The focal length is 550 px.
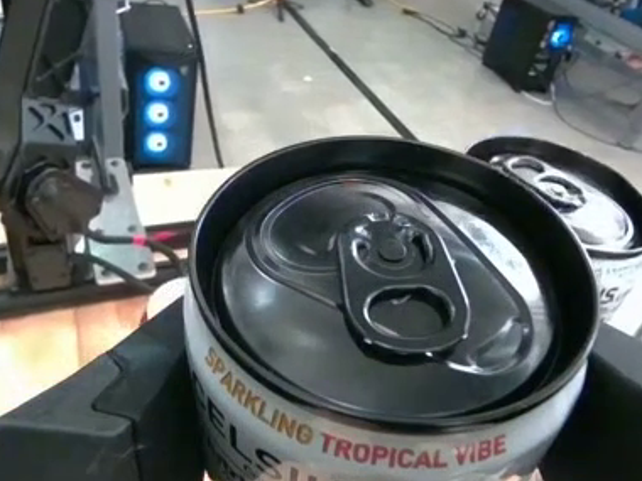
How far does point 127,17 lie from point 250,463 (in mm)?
2029

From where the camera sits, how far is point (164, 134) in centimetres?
185.2

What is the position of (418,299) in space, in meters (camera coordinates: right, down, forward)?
(0.013, 0.008, 0.075)

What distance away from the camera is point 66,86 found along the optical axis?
37.8 cm

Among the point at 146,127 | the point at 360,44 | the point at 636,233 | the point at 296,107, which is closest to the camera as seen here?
the point at 636,233

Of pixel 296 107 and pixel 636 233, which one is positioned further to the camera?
pixel 296 107

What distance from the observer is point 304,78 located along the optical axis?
2789mm

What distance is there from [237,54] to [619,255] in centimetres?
298.3

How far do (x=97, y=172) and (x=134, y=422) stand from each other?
394mm

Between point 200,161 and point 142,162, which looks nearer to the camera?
point 142,162

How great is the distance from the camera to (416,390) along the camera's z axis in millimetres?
64

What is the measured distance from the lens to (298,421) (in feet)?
0.207

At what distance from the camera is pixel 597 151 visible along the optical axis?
8.754ft

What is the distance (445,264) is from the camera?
3.08 inches

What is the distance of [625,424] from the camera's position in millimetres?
70

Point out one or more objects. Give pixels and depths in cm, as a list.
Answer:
- can [391,318]: 7.1 cm

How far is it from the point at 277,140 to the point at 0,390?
1949 mm

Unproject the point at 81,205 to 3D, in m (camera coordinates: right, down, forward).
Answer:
(-0.179, -0.027, 0.410)
